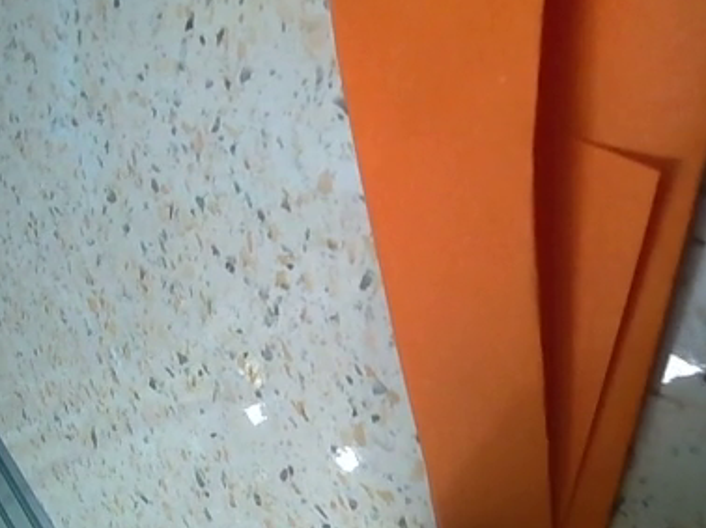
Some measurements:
What distance separates the folded sheet at (452, 159) from the camera?
3.0 inches
What distance separates point (70, 260) from the camera?
7.1 inches
What distance separates point (174, 381) from the camera?
5.8 inches
What distance separates point (540, 521) from the camera?
3.0 inches
What distance separates point (109, 101) from the camera?
5.8 inches
What distance separates point (460, 0) from the camera?
2.9 inches
